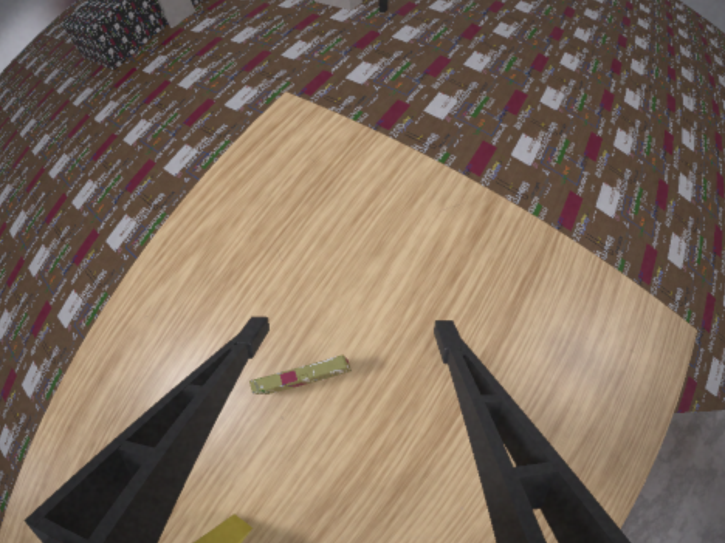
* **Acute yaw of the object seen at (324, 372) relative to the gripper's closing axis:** 18°
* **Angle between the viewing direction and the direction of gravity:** 19°
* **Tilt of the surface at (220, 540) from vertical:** 0°
